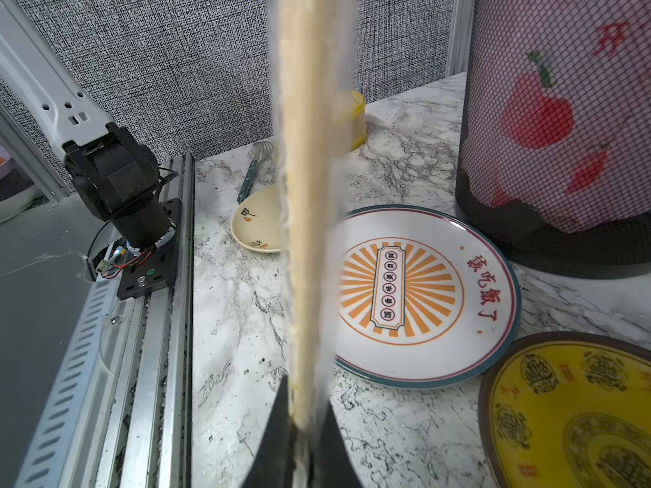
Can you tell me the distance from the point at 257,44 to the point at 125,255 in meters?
0.499

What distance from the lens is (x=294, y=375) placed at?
69 millimetres

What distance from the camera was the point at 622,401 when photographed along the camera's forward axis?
0.648ft

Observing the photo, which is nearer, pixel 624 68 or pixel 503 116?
pixel 624 68

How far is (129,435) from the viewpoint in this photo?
0.217 meters

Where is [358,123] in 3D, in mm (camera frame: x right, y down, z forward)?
(58, -208, 507)

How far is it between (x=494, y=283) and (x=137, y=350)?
35.7cm

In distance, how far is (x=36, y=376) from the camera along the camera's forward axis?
0.263 meters

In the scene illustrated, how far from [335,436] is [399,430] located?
16.1 cm

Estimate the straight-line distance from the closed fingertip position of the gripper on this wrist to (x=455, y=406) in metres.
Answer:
0.162

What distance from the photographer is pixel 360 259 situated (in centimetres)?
31.3

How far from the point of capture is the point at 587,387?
0.671ft

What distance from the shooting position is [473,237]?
293mm

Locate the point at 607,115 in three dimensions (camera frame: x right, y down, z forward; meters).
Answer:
(0.178, -0.076, 0.188)

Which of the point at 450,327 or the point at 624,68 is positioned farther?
the point at 450,327

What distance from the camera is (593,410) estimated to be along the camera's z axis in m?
0.196

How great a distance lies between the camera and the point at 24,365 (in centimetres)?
27.4

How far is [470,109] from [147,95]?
62.8 cm

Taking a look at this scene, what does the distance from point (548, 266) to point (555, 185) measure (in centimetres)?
7.7

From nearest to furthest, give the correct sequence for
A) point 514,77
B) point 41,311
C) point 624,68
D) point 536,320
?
point 624,68
point 514,77
point 536,320
point 41,311

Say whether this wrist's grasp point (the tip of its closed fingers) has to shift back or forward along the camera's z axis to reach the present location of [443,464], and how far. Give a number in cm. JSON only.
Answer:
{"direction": "forward", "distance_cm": 9.0}

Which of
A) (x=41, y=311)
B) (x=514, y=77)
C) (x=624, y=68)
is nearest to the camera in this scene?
(x=624, y=68)

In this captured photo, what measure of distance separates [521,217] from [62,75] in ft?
1.566

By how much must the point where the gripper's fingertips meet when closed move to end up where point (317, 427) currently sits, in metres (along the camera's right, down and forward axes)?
(0.005, -0.004, -0.025)

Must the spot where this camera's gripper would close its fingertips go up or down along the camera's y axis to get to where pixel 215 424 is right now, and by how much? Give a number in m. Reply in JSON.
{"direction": "down", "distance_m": 0.087}

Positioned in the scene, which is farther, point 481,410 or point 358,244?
point 358,244

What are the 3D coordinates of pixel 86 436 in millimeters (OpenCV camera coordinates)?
(-204, 153, 218)
